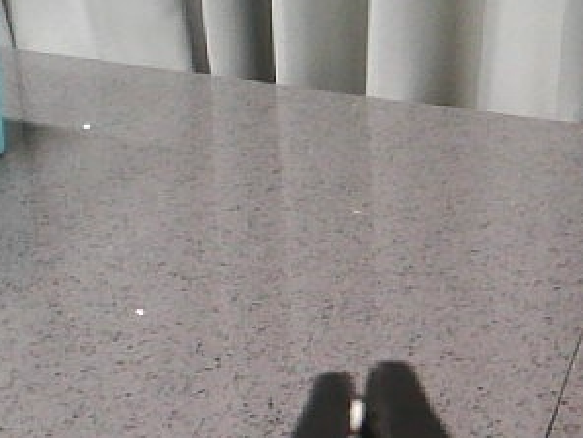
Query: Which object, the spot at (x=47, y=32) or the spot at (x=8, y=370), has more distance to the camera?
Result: spot at (x=47, y=32)
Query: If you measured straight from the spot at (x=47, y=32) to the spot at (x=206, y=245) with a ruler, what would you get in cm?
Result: 43.8
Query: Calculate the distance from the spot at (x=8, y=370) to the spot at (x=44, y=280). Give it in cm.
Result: 8.1
